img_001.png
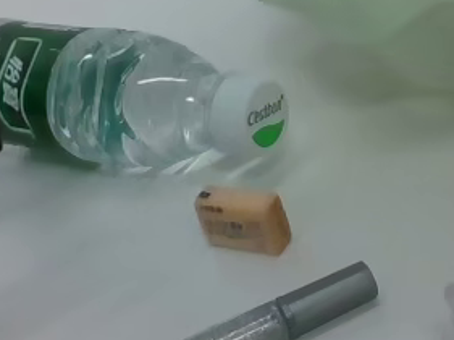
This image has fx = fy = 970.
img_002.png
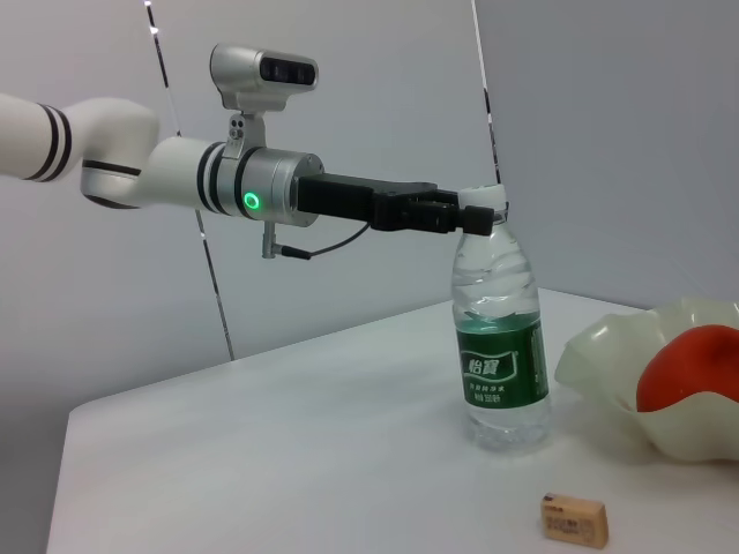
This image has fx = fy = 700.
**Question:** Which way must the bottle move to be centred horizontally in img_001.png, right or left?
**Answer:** Right

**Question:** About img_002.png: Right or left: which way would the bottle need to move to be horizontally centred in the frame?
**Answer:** Left

